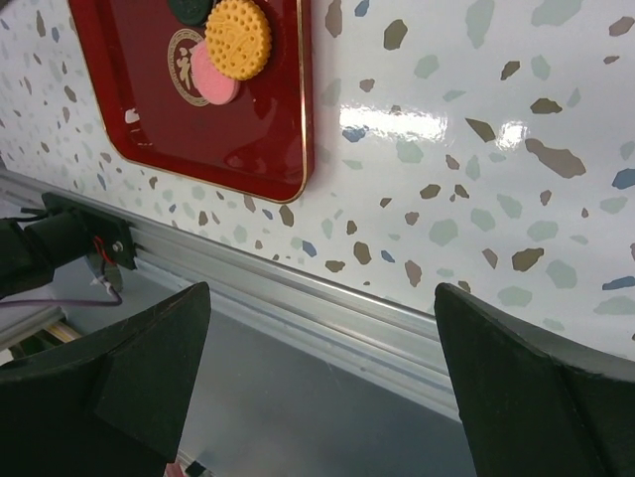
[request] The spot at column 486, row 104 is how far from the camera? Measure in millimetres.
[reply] About 202 mm.
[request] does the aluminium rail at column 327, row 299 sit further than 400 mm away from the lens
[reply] No.
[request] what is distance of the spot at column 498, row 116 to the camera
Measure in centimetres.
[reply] About 20.1 cm.
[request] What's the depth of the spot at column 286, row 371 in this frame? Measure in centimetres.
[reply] About 41.2 cm.
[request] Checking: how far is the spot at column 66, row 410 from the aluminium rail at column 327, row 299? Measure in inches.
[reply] About 10.6 in.
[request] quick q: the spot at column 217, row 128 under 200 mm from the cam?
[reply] No.
